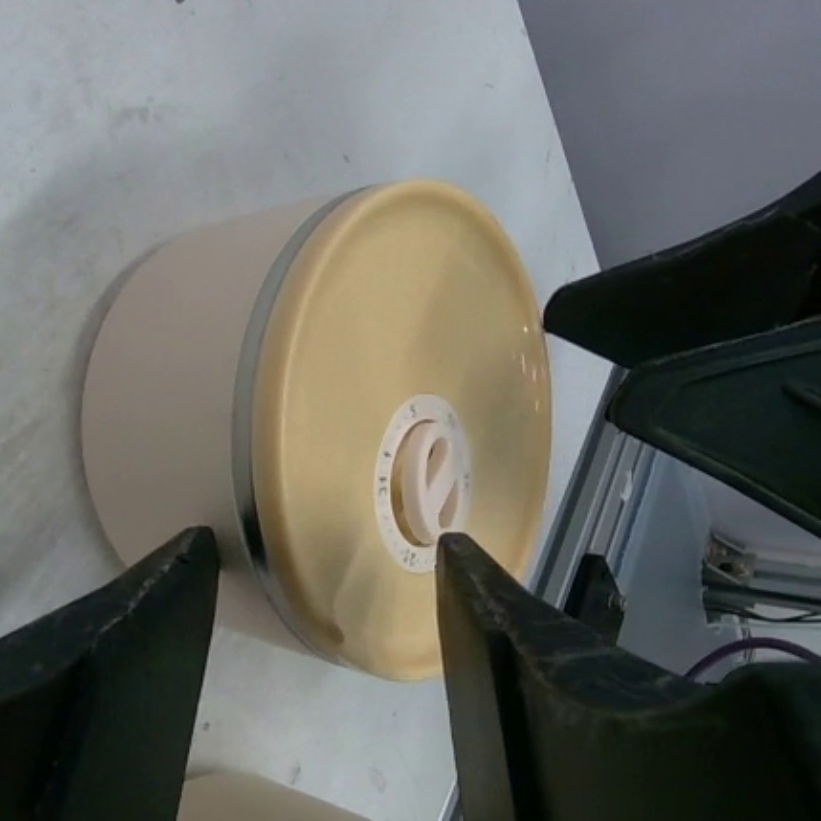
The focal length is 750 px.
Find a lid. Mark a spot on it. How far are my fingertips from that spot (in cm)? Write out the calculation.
Where the fingertips would meet: pixel (324, 547), depth ≈ 14.9 cm
Lid: pixel (400, 431), depth ≈ 16.3 cm
Ahead = object depth - fingertip depth = 16.3 - 14.9 = 1.4 cm
Right of the fingertips ≈ 1.6 cm
Down from the fingertips ≈ -2.3 cm
Total distance = sqrt(ahead^2 + right^2 + down^2) = sqrt(1.4^2 + 1.6^2 + (-2.3)^2) = 3.1 cm
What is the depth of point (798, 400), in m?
0.157
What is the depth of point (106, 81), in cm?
18.2
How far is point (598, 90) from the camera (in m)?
0.414
